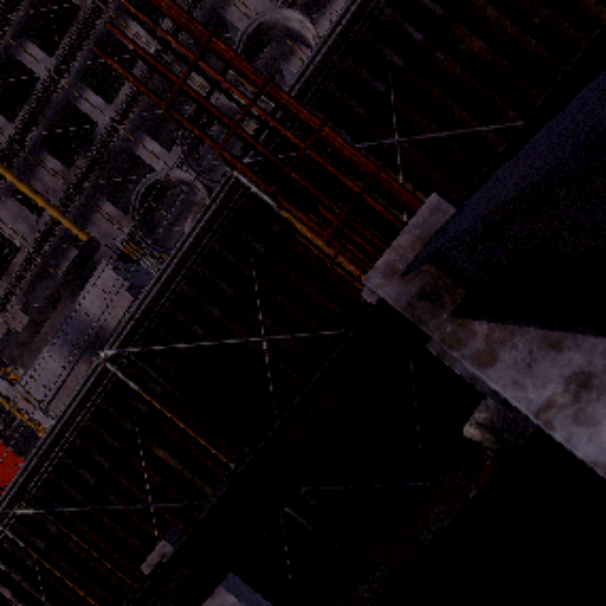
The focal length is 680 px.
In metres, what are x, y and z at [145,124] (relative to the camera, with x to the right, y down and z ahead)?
(-8.91, -9.49, 40.20)

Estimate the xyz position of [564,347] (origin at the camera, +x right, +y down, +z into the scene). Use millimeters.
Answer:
(1449, 289, 3987)

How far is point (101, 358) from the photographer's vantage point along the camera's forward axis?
12.2m

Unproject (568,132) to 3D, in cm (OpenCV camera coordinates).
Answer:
(38, -23, 111)

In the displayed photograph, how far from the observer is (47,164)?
3859 centimetres

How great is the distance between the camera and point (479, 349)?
402cm

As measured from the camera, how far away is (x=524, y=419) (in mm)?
8882

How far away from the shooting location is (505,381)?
4.01 meters

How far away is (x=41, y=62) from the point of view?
1522 inches

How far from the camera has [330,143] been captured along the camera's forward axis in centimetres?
446

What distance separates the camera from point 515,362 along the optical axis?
13.1ft

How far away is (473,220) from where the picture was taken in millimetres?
1643
